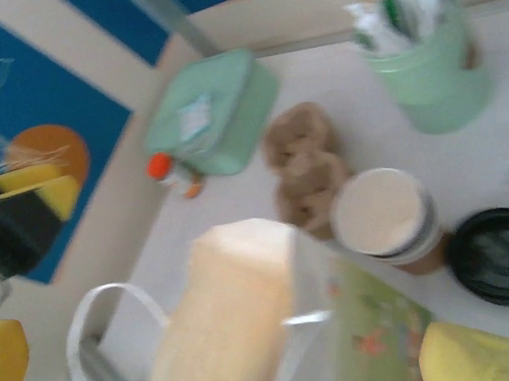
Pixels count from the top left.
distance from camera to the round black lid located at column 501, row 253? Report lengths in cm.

About 38.2 cm.

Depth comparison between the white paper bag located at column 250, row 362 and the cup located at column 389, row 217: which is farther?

Farther: the cup

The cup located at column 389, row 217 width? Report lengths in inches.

Maybe 4.0 in.

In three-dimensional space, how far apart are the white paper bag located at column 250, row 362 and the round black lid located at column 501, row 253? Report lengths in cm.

Around 27.1 cm.

